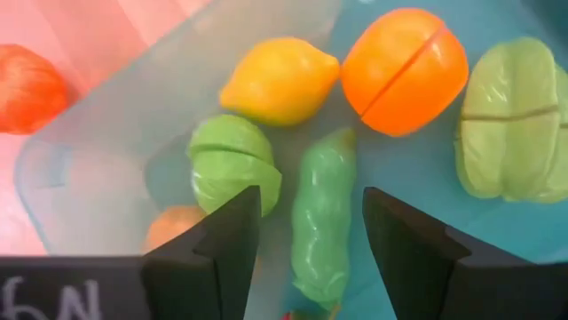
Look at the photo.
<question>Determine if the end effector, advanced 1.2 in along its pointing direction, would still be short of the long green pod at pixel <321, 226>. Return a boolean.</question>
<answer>false</answer>
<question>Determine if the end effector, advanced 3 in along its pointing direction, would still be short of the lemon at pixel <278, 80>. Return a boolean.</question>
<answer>false</answer>
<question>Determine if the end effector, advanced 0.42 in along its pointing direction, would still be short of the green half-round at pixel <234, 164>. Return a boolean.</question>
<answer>true</answer>
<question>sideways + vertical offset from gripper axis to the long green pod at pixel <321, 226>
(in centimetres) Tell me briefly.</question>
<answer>It's 0.7 cm right and 2.1 cm down.</answer>
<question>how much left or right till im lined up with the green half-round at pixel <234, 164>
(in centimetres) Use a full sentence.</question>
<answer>The sideways correction needed to align the end effector with the green half-round at pixel <234, 164> is 3.3 cm left.</answer>
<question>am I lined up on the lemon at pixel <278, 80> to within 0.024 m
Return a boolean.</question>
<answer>false</answer>
